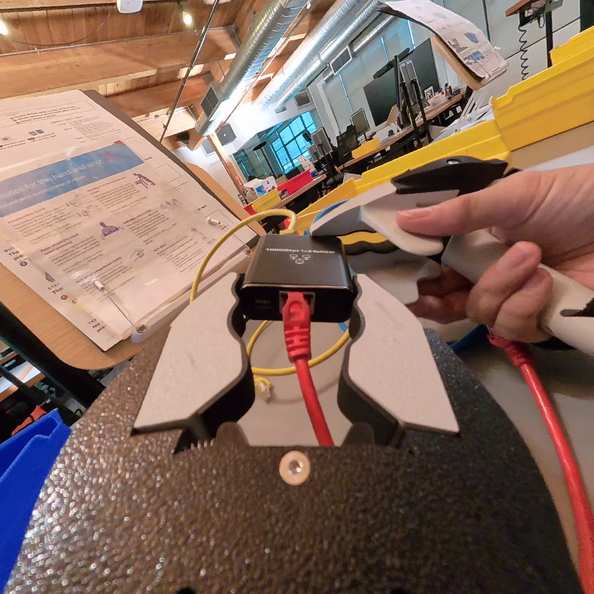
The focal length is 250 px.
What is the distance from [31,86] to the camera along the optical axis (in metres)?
2.912

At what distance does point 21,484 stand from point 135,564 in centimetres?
21.5

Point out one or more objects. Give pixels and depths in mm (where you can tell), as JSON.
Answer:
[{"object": "red cord", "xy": [299, 331]}, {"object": "grey table", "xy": [572, 402], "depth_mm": 135}, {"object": "printed sheet", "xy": [80, 208], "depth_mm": 352}, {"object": "black switch", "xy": [299, 263], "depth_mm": 126}, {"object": "yellow cord", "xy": [220, 241]}, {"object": "blue bin", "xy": [22, 466], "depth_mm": 169}]

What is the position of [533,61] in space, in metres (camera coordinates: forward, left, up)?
(3.731, -3.541, 3.522)

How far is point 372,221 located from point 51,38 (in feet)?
16.263

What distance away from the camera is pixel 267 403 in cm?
25.0

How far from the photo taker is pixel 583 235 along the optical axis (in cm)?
12.0

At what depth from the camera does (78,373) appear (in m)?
0.623

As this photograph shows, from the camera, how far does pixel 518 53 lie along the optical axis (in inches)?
170.63

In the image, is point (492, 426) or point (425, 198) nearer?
point (492, 426)

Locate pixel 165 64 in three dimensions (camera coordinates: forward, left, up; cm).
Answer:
(373.0, 197.0, 348.0)

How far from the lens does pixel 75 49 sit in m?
3.122

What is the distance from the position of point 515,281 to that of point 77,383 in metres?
0.846

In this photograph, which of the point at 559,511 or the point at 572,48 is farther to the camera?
the point at 572,48

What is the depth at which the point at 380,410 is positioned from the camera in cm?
6.4

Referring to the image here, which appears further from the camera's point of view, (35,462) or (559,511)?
(35,462)

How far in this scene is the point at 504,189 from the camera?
0.407ft

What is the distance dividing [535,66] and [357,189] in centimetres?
564.4
